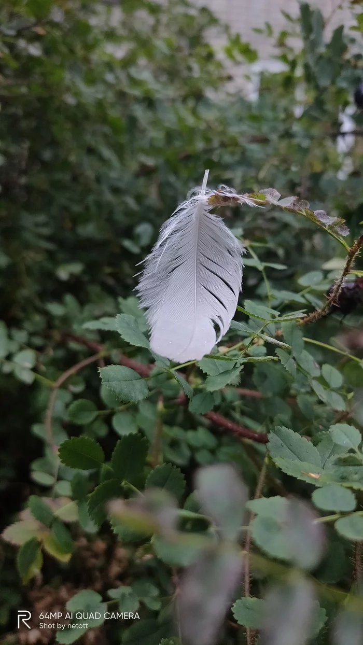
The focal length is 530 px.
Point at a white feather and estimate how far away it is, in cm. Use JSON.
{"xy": [191, 280], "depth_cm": 22.2}
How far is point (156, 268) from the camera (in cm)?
22.9
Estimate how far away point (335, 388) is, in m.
0.26
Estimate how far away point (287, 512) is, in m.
0.16
